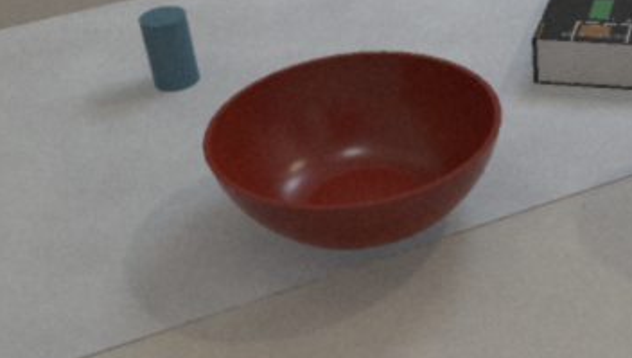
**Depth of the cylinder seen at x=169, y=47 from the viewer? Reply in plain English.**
Somewhere near 0.636 m.

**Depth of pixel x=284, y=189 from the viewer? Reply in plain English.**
Somewhere near 0.539 m.

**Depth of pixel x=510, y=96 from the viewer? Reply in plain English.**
Somewhere near 0.596 m.

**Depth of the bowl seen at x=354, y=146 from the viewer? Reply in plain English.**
Somewhere near 0.559 m.

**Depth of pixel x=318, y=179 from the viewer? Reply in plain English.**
Somewhere near 0.548 m.

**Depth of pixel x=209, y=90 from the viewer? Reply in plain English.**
Somewhere near 0.647 m.

